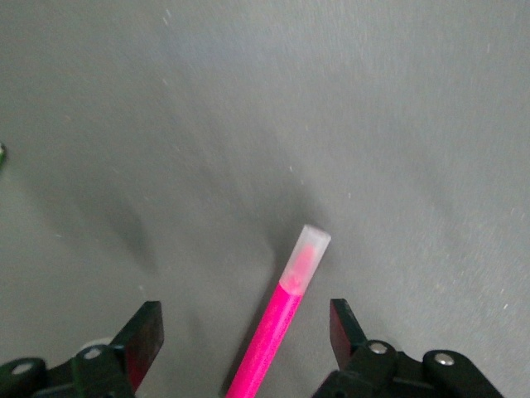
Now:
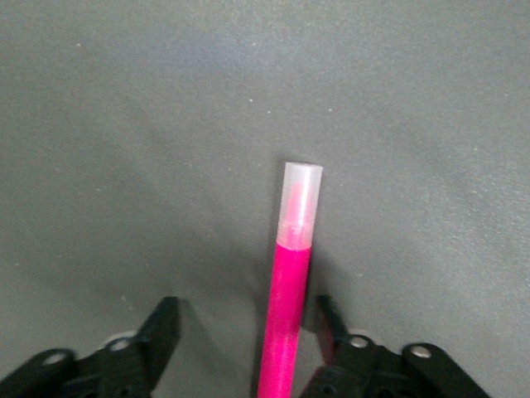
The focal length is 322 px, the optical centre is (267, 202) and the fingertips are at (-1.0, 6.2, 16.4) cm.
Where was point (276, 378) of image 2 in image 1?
[248, 383]
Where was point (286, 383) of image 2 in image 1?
[254, 388]
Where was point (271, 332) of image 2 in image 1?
[254, 349]
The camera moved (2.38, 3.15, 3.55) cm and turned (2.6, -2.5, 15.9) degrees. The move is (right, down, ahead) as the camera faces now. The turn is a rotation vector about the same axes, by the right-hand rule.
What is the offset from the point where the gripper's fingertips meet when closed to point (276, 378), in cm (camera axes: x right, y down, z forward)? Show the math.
Match in image 1: (248, 383)
Lens distortion: small
With the camera's turn undone = (248, 383) rotated by (-2.6, 2.5, -15.9) degrees = (315, 399)
Disparity in x = 315 - 276 = 39 px
Pixels from centre = 315 - 267 = 48 px
Depth = (focal length * move right - pixels from centre * move ahead) / disparity = (322 * 2.38 - 48 * 3.55) / 39 = (766.36 - 170.4) / 39 = 595.96 / 39 = 15.3 cm
Right of the camera = (x - centre x) * depth / focal length = (276 - 267) * 15.3 / 322 = 0.4 cm
Down from the camera = (y - centre y) * depth / focal length = (378 - 202) * 15.3 / 322 = 8.4 cm
Offset = (right, down, depth) - fingertips = (0.4, 8.4, 15.3) - (-1.0, 6.2, 16.4) = (1.4, 2.2, -1.1) cm
Between the fingers? no
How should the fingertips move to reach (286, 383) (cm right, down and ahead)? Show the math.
Match in image 1: (254, 388)
Lens distortion: small
With the camera's turn undone = (254, 388) rotated by (-2.6, 2.5, -15.9) degrees = (323, 403)
Disparity in x = 323 - 286 = 37 px
Pixels from centre = 323 - 267 = 56 px
Depth = (focal length * move right - pixels from centre * move ahead) / disparity = (322 * 2.38 - 56 * 3.55) / 37 = (766.36 - 198.8) / 37 = 567.56 / 37 = 15.3 cm
Right of the camera = (x - centre x) * depth / focal length = (286 - 267) * 15.3 / 322 = 0.9 cm
Down from the camera = (y - centre y) * depth / focal length = (383 - 202) * 15.3 / 322 = 8.6 cm
Offset = (right, down, depth) - fingertips = (0.9, 8.6, 15.3) - (-1.0, 6.2, 16.4) = (1.9, 2.4, -1.1) cm
Between the fingers? no
